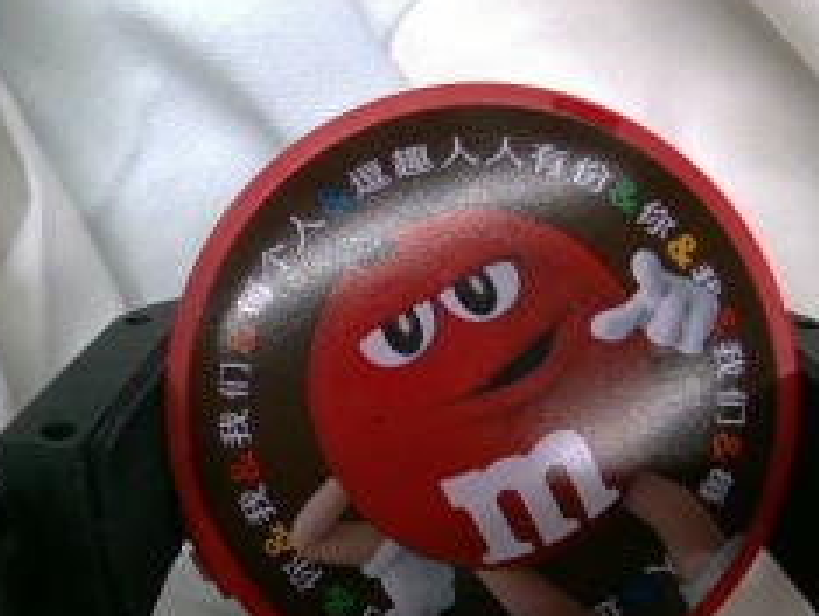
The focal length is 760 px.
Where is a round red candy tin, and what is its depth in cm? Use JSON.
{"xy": [481, 358], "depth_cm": 6.6}
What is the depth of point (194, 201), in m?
0.156
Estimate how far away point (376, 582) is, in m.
0.067
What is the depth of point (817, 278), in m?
0.139
